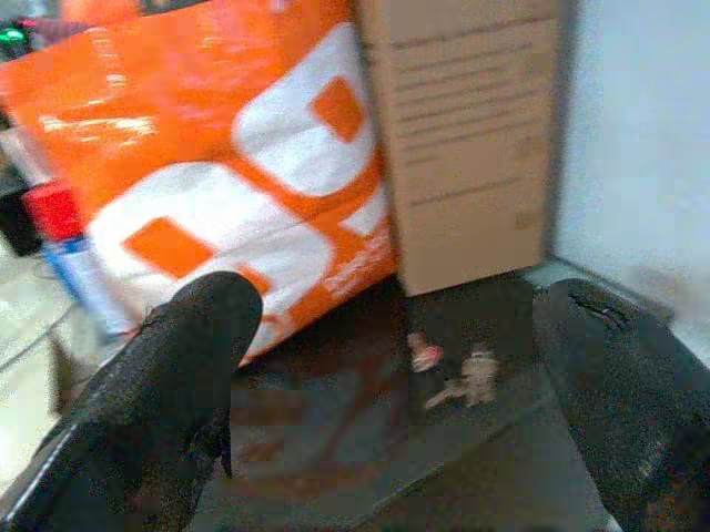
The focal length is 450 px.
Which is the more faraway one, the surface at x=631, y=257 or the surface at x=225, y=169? the surface at x=631, y=257
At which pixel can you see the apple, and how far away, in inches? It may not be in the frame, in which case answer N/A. N/A
